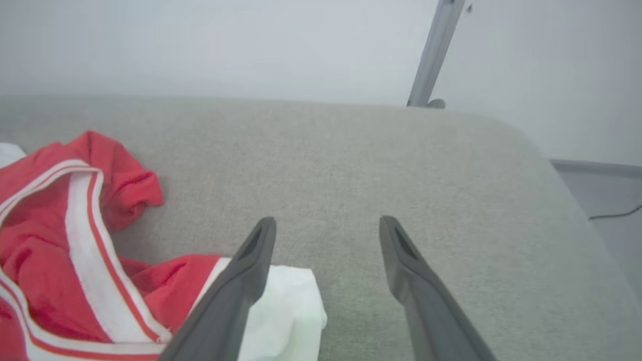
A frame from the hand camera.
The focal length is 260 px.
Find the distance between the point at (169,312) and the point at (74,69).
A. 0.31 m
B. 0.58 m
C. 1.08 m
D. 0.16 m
B
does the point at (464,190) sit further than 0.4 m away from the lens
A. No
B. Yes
A
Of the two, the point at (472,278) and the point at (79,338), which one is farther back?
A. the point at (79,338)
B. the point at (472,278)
B
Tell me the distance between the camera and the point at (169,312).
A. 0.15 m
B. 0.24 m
A
